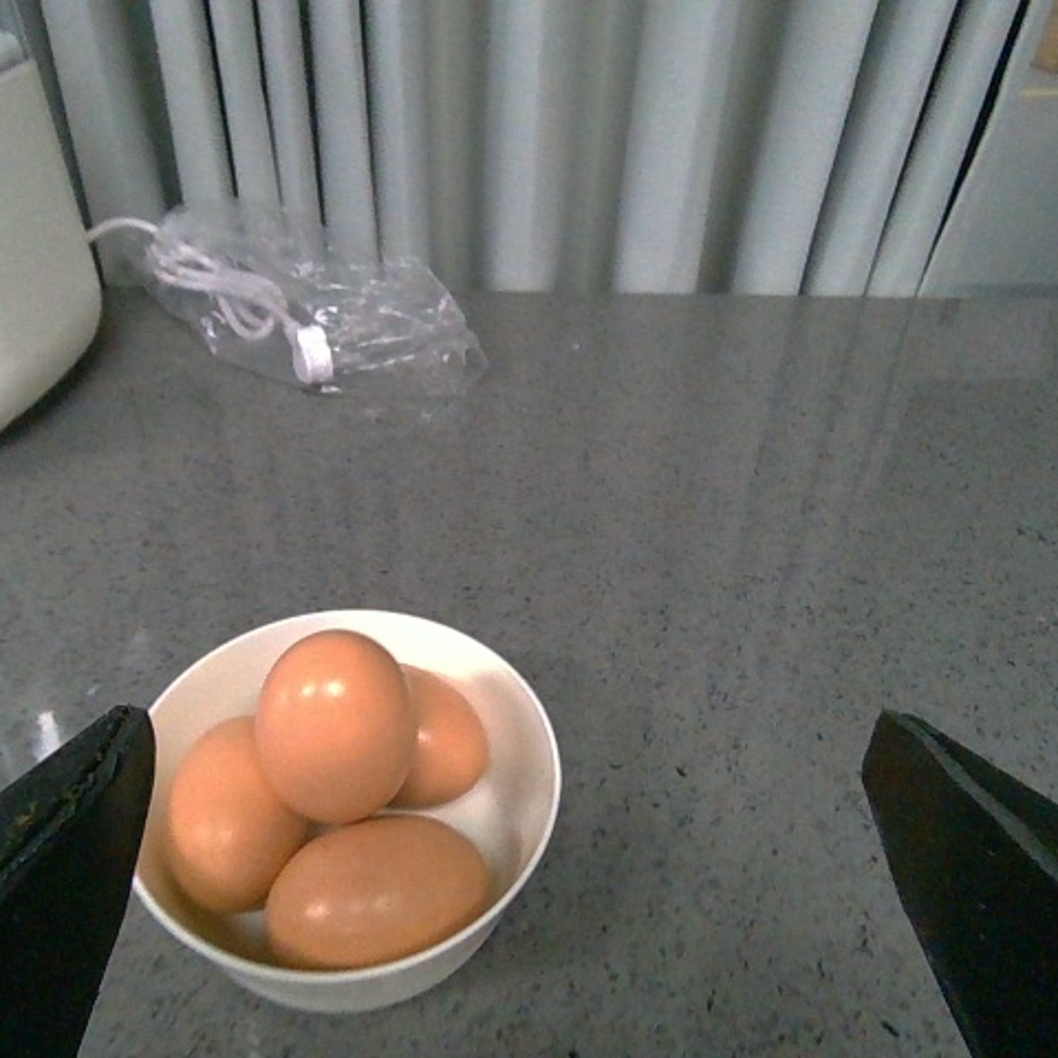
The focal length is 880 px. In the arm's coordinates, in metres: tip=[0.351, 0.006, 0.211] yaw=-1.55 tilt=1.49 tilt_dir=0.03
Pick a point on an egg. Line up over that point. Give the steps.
Egg: pixel (384, 887)
Where the gripper would land: below the image
Error right in the image ≈ -0.023 m
Error up in the image ≈ 0.056 m
Image right, in the arm's axes = (cos(yaw), sin(yaw)) = (cos(-1.55), sin(-1.55)) = (0.021, -1.000)
Image up, in the arm's axes = (-sin(yaw), cos(yaw)) = (1.000, 0.021)
Move = error right * image right + error up * image up = -0.023 * (0.021, -1.000) + 0.056 * (1.000, 0.021) = (0.056, 0.024) m
Goal = tip + move = (0.351, 0.006) + (0.056, 0.024) = (0.407, 0.030) m
Distance to move = sqrt(0.056^2 + 0.024^2) = 0.061 m
Lined up to begin with (within 0.02 m)? 0.061 >= 0.02, so no
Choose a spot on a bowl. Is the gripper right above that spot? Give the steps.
Bowl: pixel (505, 814)
Where the gripper would land: below the image
Error right in the image ≈ 0.010 m
Error up in the image ≈ 0.095 m
Image right, in the arm's axes = (cos(yaw), sin(yaw)) = (cos(-1.55), sin(-1.55)) = (0.021, -1.000)
Image up, in the arm's axes = (-sin(yaw), cos(yaw)) = (1.000, 0.021)
Move = error right * image right + error up * image up = 0.010 * (0.021, -1.000) + 0.095 * (1.000, 0.021) = (0.095, -0.008) m
Goal = tip + move = (0.351, 0.006) + (0.095, -0.008) = (0.446, -0.002) m
Distance to move = sqrt(0.095^2 + (-0.008)^2) = 0.095 m
Lined up (within 0.02 m)? 0.095 >= 0.02, so no
